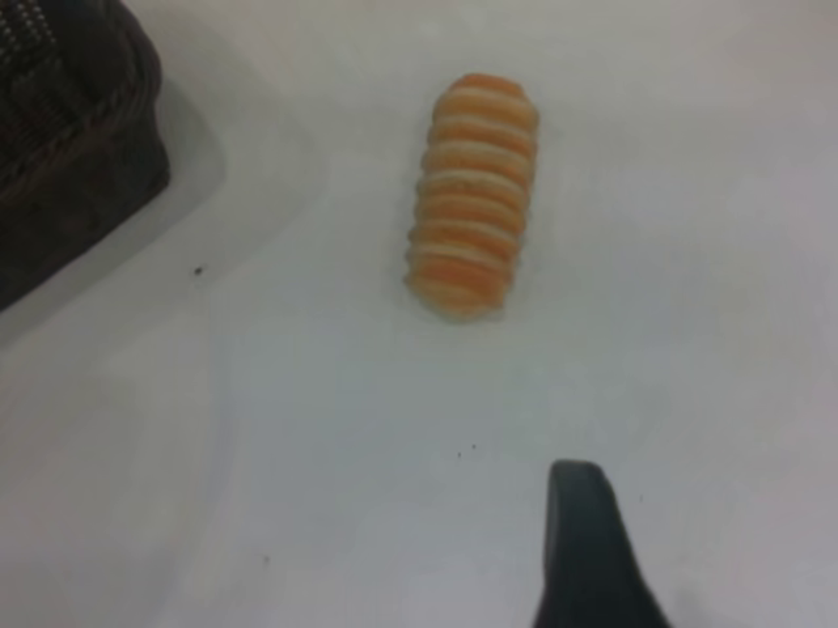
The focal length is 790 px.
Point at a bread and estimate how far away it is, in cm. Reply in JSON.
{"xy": [472, 196], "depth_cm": 42.4}
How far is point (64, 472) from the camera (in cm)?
43.5
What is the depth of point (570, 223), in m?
0.457
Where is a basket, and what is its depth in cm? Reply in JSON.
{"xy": [66, 144], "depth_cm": 39.9}
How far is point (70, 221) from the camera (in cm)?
44.9
